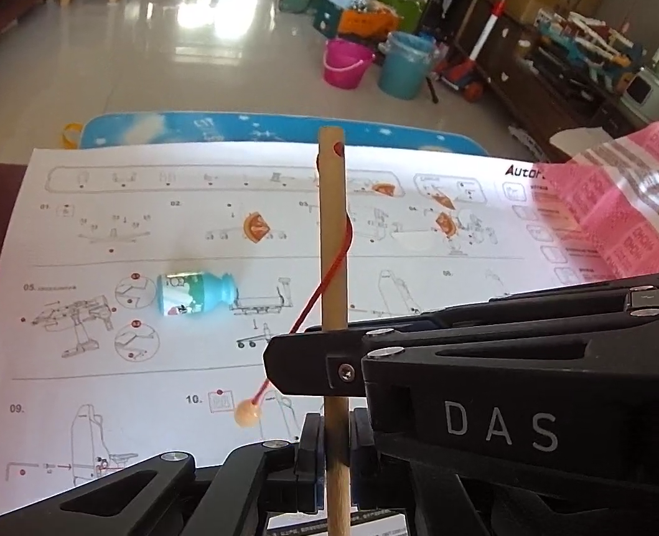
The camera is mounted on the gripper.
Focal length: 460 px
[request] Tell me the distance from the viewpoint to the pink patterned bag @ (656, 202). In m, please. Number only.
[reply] 0.454
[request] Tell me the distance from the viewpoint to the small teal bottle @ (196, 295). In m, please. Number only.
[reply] 0.348
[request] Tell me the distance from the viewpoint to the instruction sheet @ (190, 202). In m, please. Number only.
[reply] 0.452
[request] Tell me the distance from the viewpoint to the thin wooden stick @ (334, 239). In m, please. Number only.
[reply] 0.141
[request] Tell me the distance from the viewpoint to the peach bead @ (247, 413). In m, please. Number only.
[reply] 0.321
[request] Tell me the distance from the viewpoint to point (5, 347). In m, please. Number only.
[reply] 0.292
